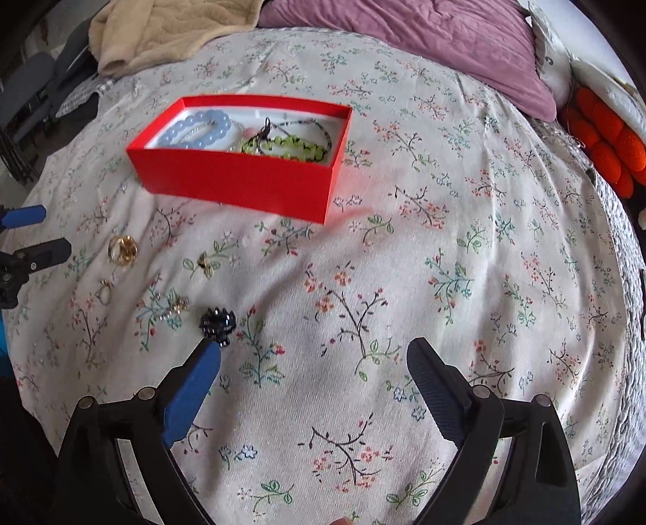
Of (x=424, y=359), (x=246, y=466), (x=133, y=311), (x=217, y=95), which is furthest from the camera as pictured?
(x=217, y=95)

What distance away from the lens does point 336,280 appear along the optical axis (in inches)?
6.45

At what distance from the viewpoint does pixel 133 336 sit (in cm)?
14.0

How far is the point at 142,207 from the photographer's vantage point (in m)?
0.188

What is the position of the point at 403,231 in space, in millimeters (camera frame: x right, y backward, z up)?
(68, -183, 32)

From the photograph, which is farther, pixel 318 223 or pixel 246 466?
pixel 318 223

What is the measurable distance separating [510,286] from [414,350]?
14.9cm

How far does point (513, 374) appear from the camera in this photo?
0.427 ft

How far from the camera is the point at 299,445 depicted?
11.9 cm

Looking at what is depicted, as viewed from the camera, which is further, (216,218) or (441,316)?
(216,218)

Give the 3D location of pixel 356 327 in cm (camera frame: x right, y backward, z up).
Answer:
(2.6, -15.4, -3.5)

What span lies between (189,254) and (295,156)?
109mm

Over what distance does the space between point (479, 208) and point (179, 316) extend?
27.8 centimetres

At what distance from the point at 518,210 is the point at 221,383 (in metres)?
0.330

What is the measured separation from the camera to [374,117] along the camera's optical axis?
248mm

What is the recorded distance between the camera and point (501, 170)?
0.226 metres

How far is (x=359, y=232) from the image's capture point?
7.18 inches

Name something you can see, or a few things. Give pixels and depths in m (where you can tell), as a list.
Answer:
- tiny gold stud (202,261): 0.170 m
- black ring (217,322)
- pale blue bead bracelet (198,131)
- green beaded bracelet (291,142)
- red box (242,181): 0.164 m
- floral bedspread (403,250): 0.175 m
